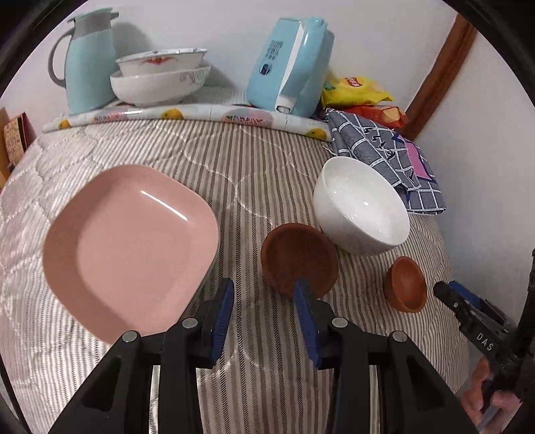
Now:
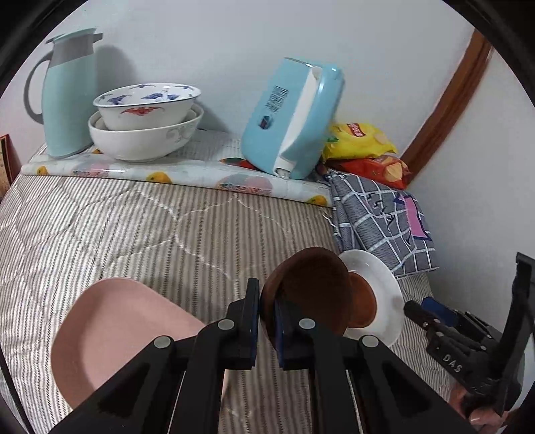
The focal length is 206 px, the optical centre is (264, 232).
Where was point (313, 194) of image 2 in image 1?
[312, 127]
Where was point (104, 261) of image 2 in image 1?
hidden
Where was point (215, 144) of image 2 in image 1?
[222, 95]
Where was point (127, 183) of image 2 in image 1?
[143, 121]
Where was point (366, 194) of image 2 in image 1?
[363, 128]
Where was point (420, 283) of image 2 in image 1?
[429, 224]
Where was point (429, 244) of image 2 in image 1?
[434, 186]
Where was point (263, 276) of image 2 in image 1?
[264, 182]
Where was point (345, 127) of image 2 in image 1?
[343, 80]
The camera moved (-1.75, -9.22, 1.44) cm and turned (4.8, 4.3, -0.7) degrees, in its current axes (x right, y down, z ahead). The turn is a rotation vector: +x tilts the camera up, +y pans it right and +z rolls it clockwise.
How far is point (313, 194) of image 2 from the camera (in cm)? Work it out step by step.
In image 1: (312, 127)
Lens distortion: too large to triangulate
Depth by eye: about 31.7 cm
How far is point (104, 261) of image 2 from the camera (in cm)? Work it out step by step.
In image 1: hidden, so can't triangulate
Depth by eye: about 17.9 cm
